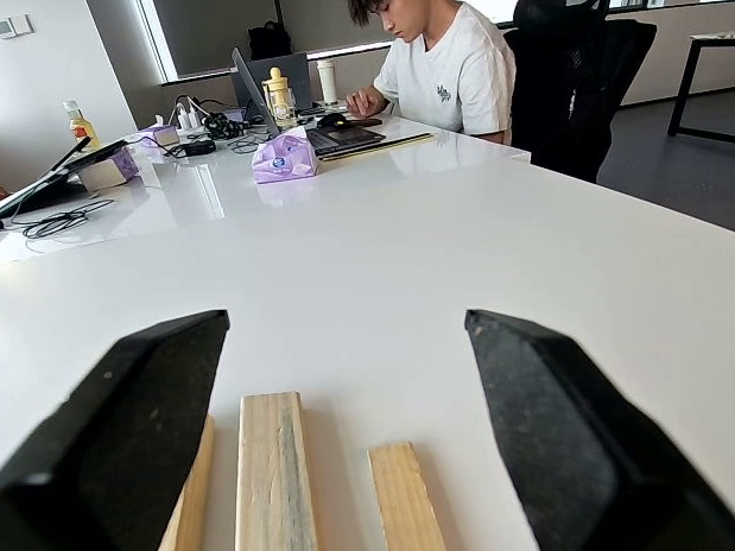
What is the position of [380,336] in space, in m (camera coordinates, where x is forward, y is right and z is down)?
(0.252, 0.009, 0.043)

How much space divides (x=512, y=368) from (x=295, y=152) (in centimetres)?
66.0

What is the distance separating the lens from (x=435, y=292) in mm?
287

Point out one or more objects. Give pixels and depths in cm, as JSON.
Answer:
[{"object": "broad white counter", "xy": [488, 265], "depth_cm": 31.0}, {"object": "tissue pack", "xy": [282, 157], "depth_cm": 67.1}, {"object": "black swivel chair", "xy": [582, 86], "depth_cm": 101.7}, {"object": "open laptop", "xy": [346, 140], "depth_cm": 81.1}]

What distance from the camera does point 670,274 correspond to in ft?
0.866

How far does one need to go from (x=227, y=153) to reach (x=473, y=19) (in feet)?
2.200

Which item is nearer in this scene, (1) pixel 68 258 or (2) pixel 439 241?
(2) pixel 439 241

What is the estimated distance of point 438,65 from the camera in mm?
946

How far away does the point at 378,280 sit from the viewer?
31.5 centimetres

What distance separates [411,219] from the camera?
0.417 metres

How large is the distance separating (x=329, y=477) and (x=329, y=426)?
0.030 meters

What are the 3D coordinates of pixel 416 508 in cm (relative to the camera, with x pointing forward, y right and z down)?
(14.0, 2.0, 9.4)

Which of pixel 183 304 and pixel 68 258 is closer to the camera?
pixel 183 304

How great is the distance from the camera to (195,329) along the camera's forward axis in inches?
3.20

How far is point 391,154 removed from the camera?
704 mm

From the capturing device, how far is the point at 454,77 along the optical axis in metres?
0.928

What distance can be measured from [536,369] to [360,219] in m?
0.385

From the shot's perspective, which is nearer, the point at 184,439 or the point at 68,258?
the point at 184,439
